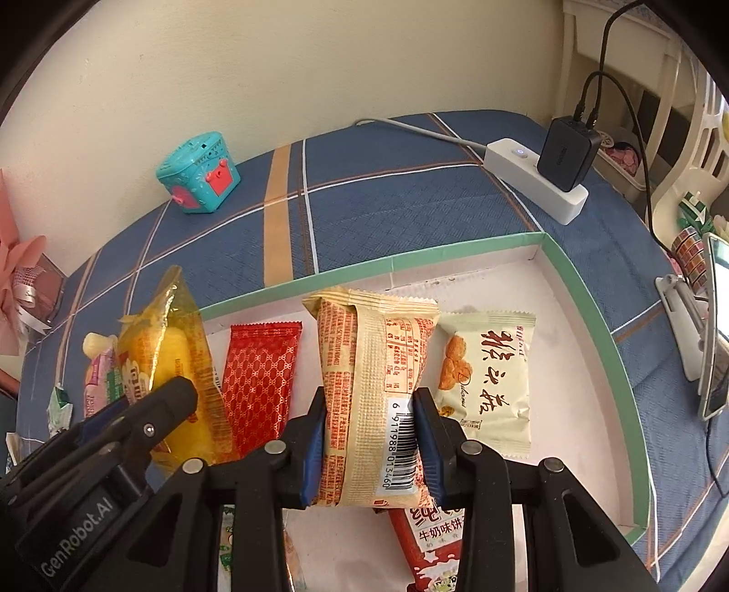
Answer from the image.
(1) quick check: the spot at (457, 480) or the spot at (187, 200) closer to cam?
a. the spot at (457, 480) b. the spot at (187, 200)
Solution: a. the spot at (457, 480)
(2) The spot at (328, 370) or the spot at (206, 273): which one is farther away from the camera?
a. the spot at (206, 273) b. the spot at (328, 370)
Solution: a. the spot at (206, 273)
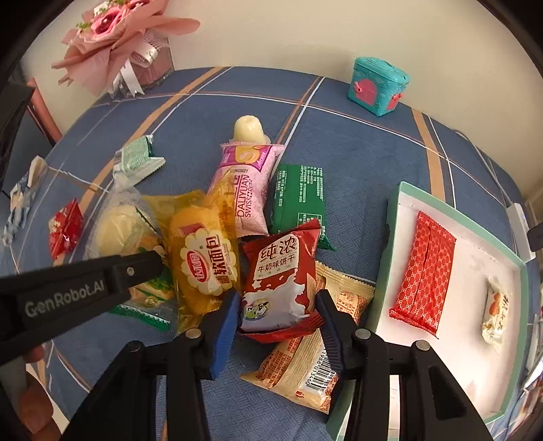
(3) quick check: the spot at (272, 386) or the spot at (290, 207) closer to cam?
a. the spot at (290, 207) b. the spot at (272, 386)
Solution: b. the spot at (272, 386)
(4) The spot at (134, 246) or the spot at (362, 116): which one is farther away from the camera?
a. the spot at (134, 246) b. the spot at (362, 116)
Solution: b. the spot at (362, 116)
